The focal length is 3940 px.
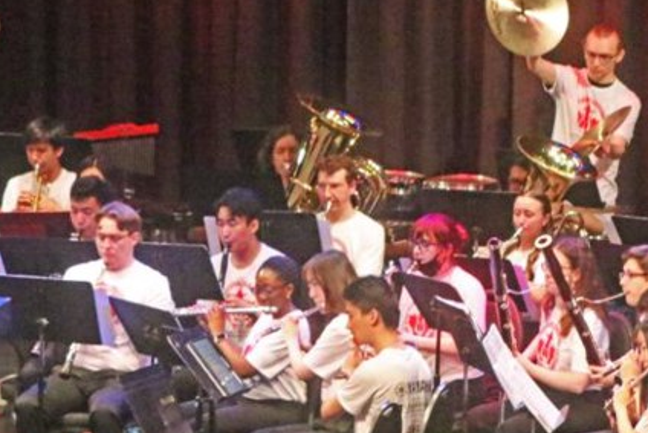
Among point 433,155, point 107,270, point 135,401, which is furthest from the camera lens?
point 433,155

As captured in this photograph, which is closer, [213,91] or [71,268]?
[71,268]

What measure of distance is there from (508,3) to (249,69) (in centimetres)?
551

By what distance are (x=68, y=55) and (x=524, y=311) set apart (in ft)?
40.9

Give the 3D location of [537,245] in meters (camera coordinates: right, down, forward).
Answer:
(1.00, 0.14, 18.54)

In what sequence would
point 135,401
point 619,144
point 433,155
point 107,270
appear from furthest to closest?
point 433,155 → point 619,144 → point 107,270 → point 135,401

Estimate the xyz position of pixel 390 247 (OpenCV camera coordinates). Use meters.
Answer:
(0.35, 0.16, 20.89)

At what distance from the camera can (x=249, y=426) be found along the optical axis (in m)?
17.0

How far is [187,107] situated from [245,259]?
1150cm

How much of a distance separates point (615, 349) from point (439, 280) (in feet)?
2.85

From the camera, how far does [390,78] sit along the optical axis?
27435 millimetres

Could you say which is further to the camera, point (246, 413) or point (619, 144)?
point (619, 144)

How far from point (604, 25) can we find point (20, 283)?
8.79m

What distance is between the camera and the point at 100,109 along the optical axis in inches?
1200

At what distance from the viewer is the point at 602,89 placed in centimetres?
2371

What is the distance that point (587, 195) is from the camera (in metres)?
21.2

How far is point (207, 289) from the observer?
17358 mm

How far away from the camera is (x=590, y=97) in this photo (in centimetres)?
2377

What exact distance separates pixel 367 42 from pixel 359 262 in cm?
866

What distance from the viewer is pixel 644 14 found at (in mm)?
25597

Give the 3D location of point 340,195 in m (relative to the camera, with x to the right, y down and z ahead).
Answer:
(0.08, -0.11, 19.49)

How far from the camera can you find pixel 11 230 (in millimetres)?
20519
